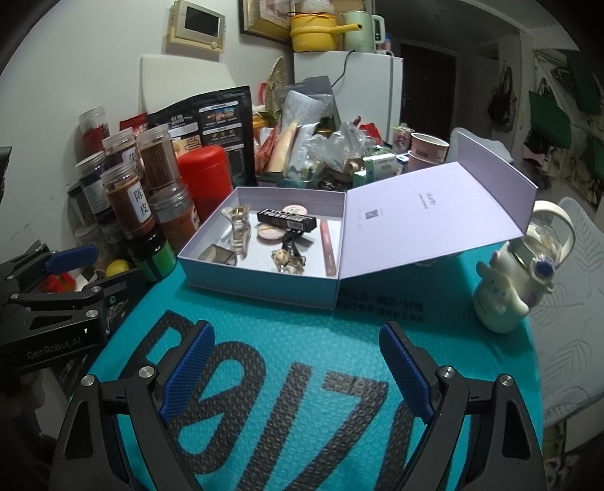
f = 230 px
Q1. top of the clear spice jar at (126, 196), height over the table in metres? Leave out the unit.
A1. 0.186

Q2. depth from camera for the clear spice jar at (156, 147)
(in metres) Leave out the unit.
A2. 0.289

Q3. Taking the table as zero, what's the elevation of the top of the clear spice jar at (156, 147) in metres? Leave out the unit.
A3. 0.216

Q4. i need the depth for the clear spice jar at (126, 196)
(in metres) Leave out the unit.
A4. 0.265

